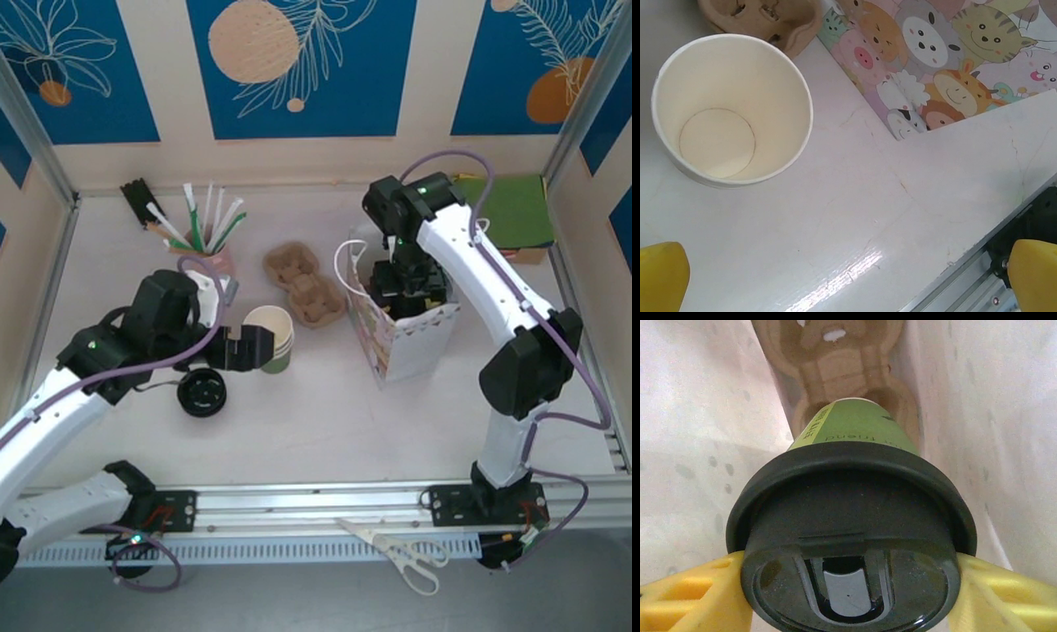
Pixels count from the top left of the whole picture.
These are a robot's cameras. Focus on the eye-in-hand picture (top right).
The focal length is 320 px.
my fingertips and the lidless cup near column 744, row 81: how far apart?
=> 17.4cm
